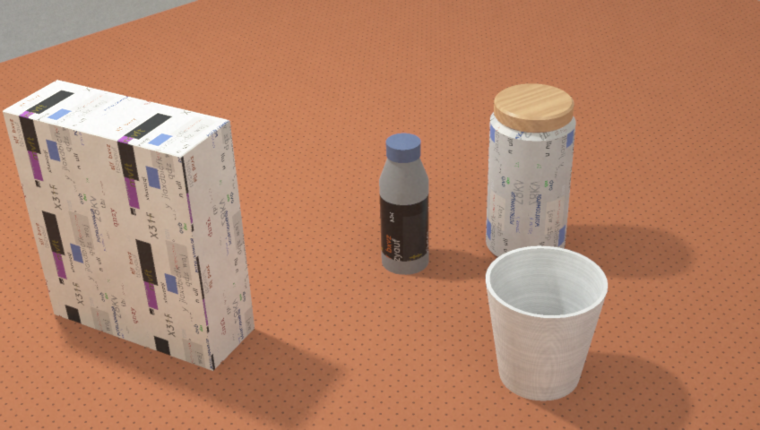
In camera coordinates, the box at (135, 219) has a depth of 769 mm.
From the viewpoint of this photo, the cup at (539, 340) is 737 mm away.
Looking through the camera, the jar at (529, 167) is about 867 mm away.
From the lens, the spot at pixel (696, 55) is about 1306 mm away.
The segment joining the jar at (529, 167) and the cup at (539, 340) has a length of 186 mm.
The bottle at (404, 207) has a depth from the camera of 884 mm.
The range from the camera to the spot at pixel (133, 253) is 791 mm.
